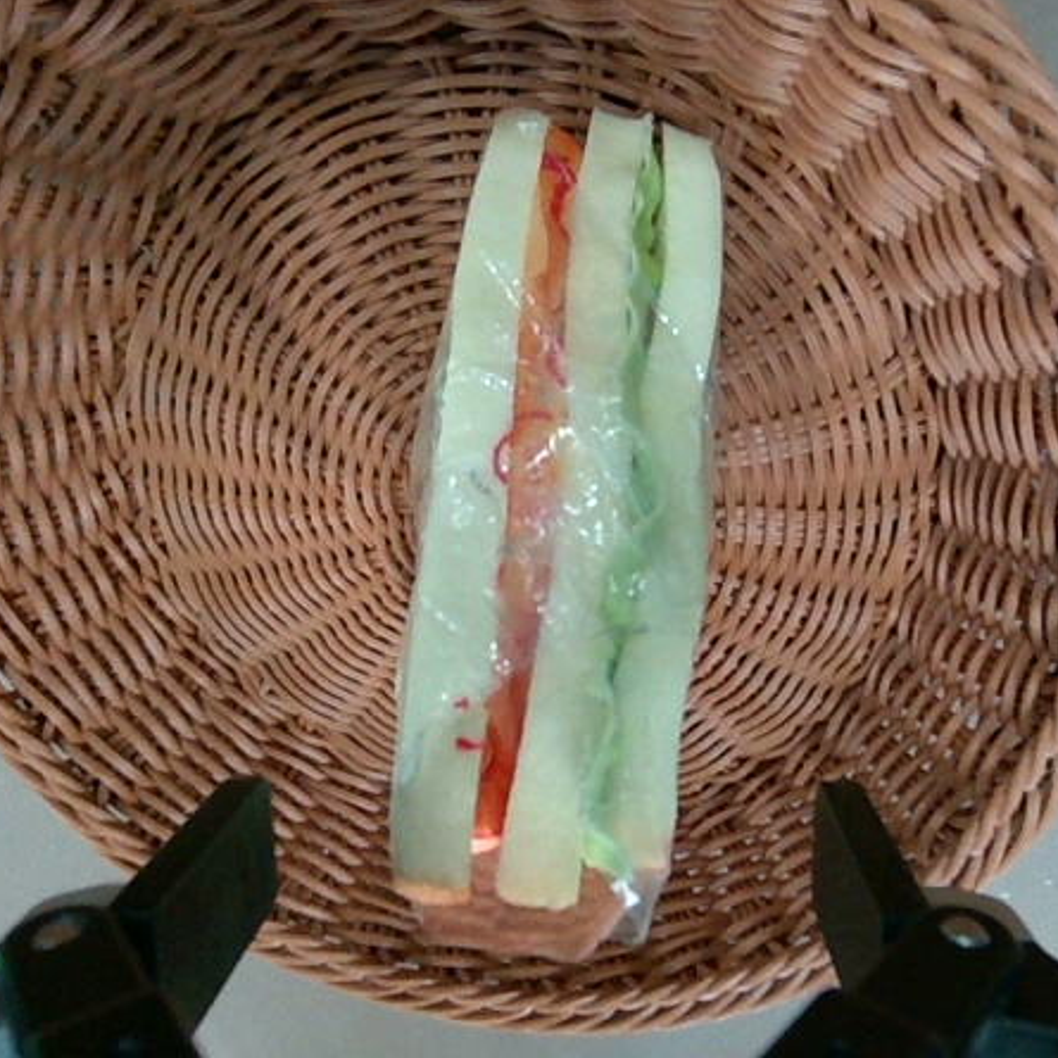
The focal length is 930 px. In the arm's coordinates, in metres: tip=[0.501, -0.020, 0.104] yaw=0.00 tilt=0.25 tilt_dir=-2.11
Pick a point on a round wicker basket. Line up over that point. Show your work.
Round wicker basket: pixel (67, 345)
Going straight down, the gripper lands at: (551, 795)
Gap right in the image ≈ -0.139 m
Gap up in the image ≈ 0.061 m
Image right, in the arm's axes = (cos(yaw), sin(yaw)) = (cos(0.00), sin(0.00)) = (1.000, 0.000)
Image up, in the arm's axes = (-sin(yaw), cos(yaw)) = (0.000, 1.000)
Move = gap right * image right + gap up * image up = -0.139 * (1.000, 0.000) + 0.061 * (0.000, 1.000) = (-0.139, 0.061) m
Target = tip + move = (0.501, -0.020) + (-0.139, 0.061) = (0.362, 0.041) m
Distance to move = sqrt((-0.139)^2 + 0.061^2) = 0.152 m
Lined up before the move (within 0.02 m)? 0.152 >= 0.02, so no
